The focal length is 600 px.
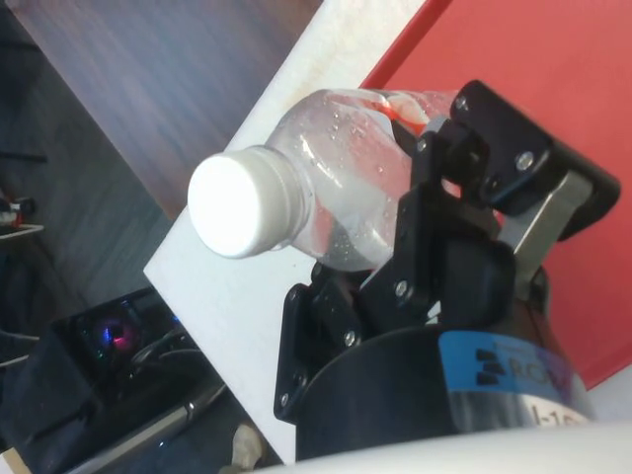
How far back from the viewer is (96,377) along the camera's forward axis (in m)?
1.343

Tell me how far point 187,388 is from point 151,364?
22.9cm

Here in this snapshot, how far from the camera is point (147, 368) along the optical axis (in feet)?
4.637

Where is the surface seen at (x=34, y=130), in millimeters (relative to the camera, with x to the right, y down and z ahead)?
(-965, -398, 2058)

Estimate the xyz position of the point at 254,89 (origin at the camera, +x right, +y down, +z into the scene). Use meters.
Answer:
(-0.057, -0.141, 0.535)

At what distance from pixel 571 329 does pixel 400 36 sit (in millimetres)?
233

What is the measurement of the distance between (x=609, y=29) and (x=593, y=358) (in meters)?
0.211

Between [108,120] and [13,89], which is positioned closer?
[108,120]

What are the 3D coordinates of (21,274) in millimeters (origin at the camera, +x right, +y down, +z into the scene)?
(-1138, 100, 2322)

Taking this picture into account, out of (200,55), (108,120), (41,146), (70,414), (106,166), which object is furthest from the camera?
(41,146)

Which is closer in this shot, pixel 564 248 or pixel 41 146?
pixel 564 248

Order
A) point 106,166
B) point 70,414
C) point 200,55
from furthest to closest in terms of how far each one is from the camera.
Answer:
point 106,166 → point 70,414 → point 200,55

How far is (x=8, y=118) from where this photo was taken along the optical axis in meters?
2.128

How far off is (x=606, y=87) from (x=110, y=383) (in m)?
1.243

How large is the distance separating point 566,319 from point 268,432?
0.318 meters

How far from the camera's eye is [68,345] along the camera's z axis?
135.9 cm

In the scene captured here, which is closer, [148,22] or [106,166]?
[148,22]

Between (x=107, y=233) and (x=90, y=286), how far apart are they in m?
0.242

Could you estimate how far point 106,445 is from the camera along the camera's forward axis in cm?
150.2

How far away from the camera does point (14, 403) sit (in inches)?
59.90

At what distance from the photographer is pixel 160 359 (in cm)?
142.4

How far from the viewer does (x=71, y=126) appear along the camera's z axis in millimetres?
1931

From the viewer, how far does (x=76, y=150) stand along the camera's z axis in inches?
76.61
